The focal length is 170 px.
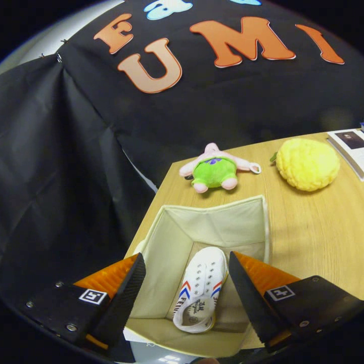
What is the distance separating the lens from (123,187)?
3.042 ft

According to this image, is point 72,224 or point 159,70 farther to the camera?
point 72,224

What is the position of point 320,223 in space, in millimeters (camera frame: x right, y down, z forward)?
(308, 101, 262)

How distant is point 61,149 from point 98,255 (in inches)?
25.27

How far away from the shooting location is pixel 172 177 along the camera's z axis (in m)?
0.743

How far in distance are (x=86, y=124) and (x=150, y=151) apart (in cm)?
41.1

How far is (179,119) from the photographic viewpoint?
73.3 cm

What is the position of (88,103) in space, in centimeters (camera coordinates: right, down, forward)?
(-51.2, -50.4, 70.8)

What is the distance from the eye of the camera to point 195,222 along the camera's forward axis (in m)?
0.308

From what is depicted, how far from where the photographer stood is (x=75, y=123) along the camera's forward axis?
0.686 metres

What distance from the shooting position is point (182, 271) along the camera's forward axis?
0.322 metres

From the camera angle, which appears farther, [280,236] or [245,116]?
[245,116]

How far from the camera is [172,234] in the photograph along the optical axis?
0.321m

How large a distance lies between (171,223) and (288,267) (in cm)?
26.5

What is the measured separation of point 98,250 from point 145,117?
0.825 meters

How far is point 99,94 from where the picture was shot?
695 mm

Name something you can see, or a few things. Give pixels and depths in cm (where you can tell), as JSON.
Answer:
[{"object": "pink plush toy", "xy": [216, 169], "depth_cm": 45.5}, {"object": "open storage box", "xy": [212, 222], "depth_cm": 28.8}, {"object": "light wooden desk", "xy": [328, 232]}, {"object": "fuzzy yellow ball", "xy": [307, 164], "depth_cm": 29.8}]

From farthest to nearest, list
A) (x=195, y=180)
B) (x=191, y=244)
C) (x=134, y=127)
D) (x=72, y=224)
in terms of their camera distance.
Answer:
(x=134, y=127) → (x=72, y=224) → (x=195, y=180) → (x=191, y=244)
